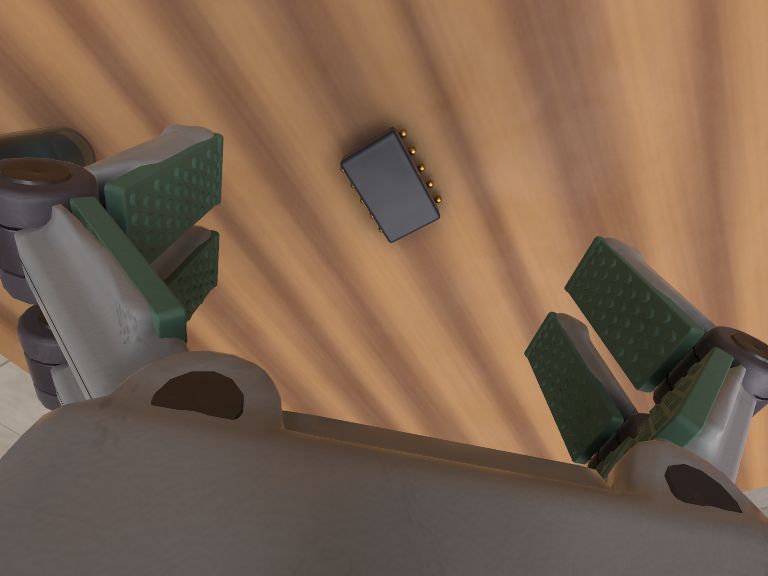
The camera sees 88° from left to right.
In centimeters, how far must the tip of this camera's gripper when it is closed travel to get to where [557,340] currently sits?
5.8

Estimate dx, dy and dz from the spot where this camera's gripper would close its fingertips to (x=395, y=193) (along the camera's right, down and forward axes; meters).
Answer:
(0.002, -0.040, 0.076)

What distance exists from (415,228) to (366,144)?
0.050m

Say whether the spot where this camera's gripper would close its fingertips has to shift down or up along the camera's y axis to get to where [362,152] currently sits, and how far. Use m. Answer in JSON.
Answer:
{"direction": "up", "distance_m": 0.057}

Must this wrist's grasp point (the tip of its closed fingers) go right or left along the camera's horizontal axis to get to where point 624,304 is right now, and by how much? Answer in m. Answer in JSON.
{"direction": "right", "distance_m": 0.059}

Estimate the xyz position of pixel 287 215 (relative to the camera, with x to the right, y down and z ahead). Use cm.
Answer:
(-5.6, -4.2, 23.0)

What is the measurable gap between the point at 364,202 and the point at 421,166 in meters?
0.035

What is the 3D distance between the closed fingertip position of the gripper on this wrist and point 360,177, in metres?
0.087

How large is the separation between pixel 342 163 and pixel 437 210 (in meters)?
0.055

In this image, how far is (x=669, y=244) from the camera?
0.769 feet

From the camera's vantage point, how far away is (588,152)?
207 millimetres

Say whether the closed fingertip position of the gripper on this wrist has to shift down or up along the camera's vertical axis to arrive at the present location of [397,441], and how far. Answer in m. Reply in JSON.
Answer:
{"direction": "down", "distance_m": 0.026}

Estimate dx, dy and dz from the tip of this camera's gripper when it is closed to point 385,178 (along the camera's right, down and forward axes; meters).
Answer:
(-0.004, -0.046, 0.072)

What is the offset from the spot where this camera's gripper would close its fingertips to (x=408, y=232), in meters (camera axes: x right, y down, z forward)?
(0.009, -0.021, 0.088)

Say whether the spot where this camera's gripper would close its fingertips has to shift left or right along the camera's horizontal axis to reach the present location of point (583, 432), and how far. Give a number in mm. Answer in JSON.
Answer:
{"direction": "right", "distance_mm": 51}

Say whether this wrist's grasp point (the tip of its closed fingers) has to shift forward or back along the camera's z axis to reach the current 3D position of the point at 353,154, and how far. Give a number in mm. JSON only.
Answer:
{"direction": "forward", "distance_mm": 67}

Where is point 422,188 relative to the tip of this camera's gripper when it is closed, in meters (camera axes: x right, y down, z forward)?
(0.015, -0.042, 0.074)

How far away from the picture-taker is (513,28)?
178 mm

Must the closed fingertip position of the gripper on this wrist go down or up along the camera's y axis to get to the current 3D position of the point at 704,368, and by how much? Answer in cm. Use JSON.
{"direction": "down", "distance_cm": 2.4}

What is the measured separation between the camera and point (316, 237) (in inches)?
9.34
